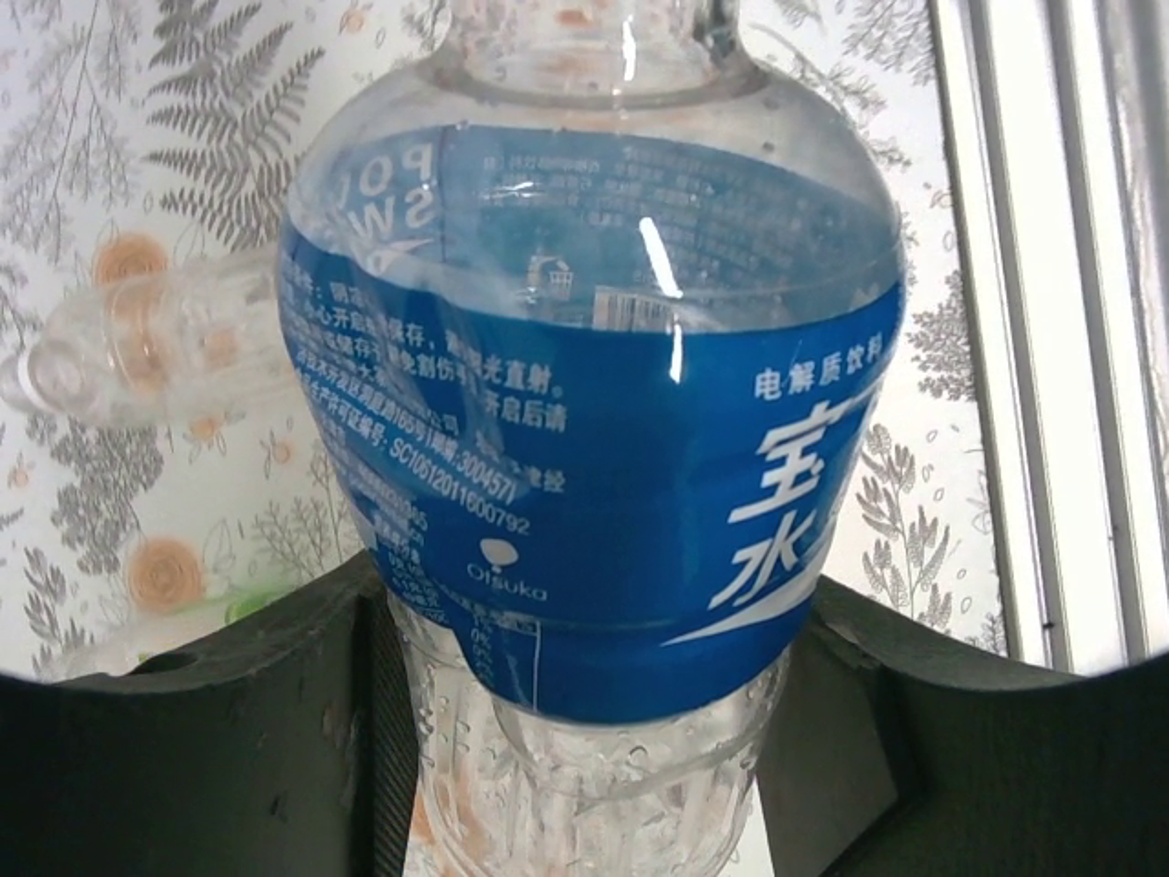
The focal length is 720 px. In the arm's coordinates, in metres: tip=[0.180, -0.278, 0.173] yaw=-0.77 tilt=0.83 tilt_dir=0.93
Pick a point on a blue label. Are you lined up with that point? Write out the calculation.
Blue label: at (594, 479)
Spot straight below the gripper: (583, 530)
Offset right in the picture ≈ 0.014 m
Offset up in the picture ≈ 0.020 m
Picture right, in the arm's axes = (cos(yaw), sin(yaw)) = (cos(-0.77), sin(-0.77)) = (0.718, -0.696)
Picture up, in the arm's axes = (-sin(yaw), cos(yaw)) = (0.696, 0.718)
Move = offset right × picture right + offset up × picture up = 0.014 × (0.718, -0.696) + 0.020 × (0.696, 0.718) = (0.024, 0.005) m
New position = tip + move = (0.180, -0.278) + (0.024, 0.005) = (0.204, -0.273) m
Length of the move = √(0.024² + 0.005²) = 0.025 m
Lined up (within 0.02 m)? 0.025 ≥ 0.02, so no
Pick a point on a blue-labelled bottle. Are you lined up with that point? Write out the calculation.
Blue-labelled bottle: at (640, 382)
Spot straight below the gripper: (583, 530)
Offset right in the picture ≈ 0.018 m
Offset up in the picture ≈ 0.027 m
Picture right, in the arm's axes = (cos(yaw), sin(yaw)) = (cos(-0.77), sin(-0.77)) = (0.718, -0.696)
Picture up, in the arm's axes = (-sin(yaw), cos(yaw)) = (0.696, 0.718)
Move = offset right × picture right + offset up × picture up = 0.018 × (0.718, -0.696) + 0.027 × (0.696, 0.718) = (0.032, 0.007) m
New position = tip + move = (0.180, -0.278) + (0.032, 0.007) = (0.212, -0.271) m
Length of the move = √(0.032² + 0.007²) = 0.033 m
Lined up (within 0.02 m)? 0.033 ≥ 0.02, so no
